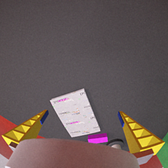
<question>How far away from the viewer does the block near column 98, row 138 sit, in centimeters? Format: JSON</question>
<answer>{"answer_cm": 34.4}</answer>
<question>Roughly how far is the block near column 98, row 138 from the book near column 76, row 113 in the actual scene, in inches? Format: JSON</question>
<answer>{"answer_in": 5.8}</answer>
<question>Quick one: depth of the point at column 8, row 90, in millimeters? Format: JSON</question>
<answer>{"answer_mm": 342}</answer>
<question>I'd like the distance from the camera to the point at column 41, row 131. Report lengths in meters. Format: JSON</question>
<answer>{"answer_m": 0.390}</answer>
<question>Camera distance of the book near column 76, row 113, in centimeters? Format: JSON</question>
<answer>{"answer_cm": 32.9}</answer>
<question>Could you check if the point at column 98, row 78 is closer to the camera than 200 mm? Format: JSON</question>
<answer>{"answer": false}</answer>
